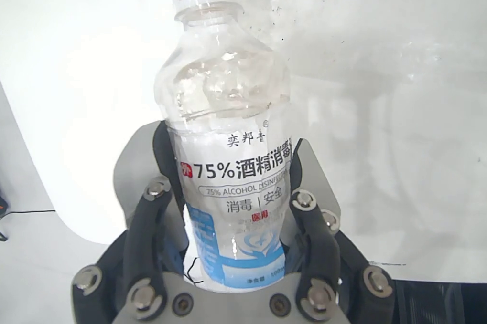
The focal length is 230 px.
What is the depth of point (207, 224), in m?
0.114
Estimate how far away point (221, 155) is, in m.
0.098
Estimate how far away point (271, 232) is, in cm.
11.5
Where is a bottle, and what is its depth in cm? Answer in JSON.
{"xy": [221, 88], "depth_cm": 9.2}
